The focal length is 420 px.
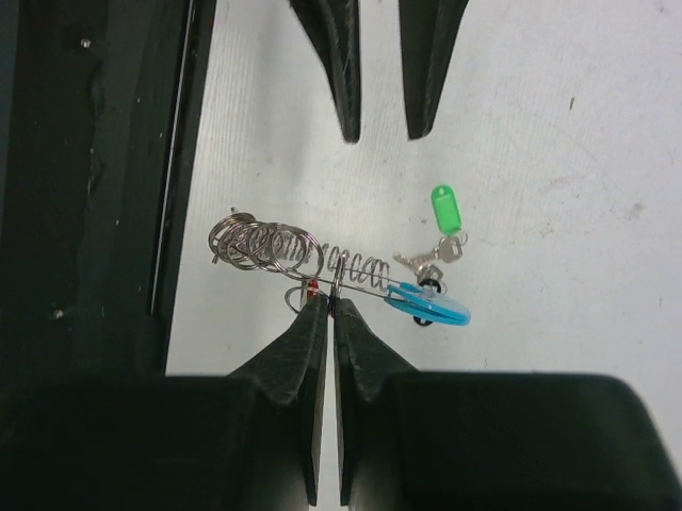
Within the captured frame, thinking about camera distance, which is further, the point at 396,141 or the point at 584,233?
the point at 584,233

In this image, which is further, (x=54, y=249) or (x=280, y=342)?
(x=54, y=249)

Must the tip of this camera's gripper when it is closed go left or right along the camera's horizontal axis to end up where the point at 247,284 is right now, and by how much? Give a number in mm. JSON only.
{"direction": "left", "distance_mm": 84}

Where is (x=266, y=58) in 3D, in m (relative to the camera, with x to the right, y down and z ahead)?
(-0.065, -0.177, 0.377)

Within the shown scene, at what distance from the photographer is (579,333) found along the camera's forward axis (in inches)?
17.21

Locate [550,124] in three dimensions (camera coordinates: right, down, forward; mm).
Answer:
(207, -127, 407)

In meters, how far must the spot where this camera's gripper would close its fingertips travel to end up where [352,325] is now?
0.038

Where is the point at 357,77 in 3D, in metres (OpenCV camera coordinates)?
(0.006, -0.056, 0.132)

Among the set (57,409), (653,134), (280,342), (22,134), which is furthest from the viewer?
(653,134)

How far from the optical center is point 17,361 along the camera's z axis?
0.388 m

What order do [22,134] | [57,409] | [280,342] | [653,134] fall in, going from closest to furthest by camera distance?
[57,409]
[280,342]
[22,134]
[653,134]

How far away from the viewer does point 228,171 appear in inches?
15.20

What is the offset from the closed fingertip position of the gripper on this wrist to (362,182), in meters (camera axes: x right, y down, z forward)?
(0.026, -0.086, 0.249)

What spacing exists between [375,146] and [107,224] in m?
0.258

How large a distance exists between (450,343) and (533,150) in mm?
208

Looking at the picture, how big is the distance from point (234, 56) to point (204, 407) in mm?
400

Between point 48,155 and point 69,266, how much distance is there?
10.0cm

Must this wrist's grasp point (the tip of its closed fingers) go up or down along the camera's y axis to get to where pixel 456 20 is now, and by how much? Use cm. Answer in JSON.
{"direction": "up", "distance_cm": 8.6}

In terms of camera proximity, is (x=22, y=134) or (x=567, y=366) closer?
(x=22, y=134)

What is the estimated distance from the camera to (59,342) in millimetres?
389

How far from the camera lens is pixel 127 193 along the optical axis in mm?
380

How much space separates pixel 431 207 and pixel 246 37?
229 mm

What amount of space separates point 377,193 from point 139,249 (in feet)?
0.752

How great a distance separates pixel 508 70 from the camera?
39.7 centimetres

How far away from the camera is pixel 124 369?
15.75 inches

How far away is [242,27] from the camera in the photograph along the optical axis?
372mm

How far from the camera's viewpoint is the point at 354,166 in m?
0.395
